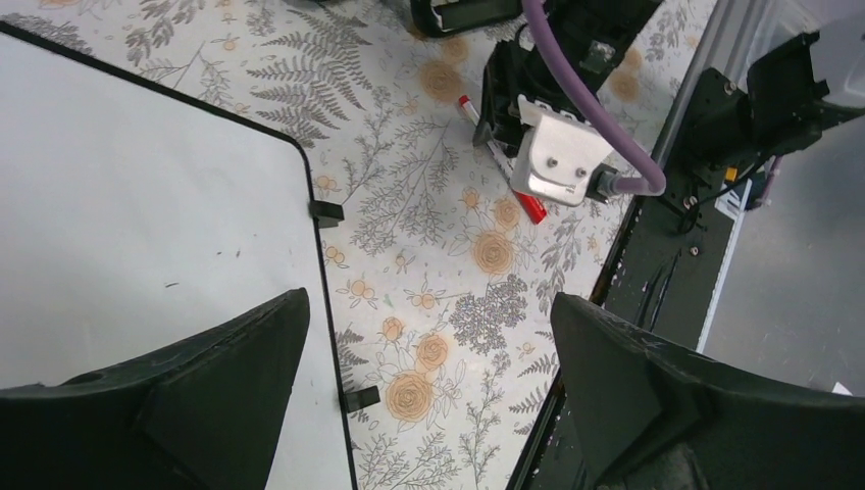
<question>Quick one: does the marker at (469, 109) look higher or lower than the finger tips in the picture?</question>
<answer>higher</answer>
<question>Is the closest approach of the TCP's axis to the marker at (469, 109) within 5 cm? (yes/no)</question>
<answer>no</answer>
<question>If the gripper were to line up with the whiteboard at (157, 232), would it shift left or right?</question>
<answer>left</answer>
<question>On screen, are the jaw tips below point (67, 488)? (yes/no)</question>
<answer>no</answer>
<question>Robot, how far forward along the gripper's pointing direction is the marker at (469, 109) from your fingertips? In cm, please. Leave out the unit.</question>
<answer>29.6</answer>
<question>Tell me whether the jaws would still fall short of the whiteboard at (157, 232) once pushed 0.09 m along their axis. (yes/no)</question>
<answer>no</answer>
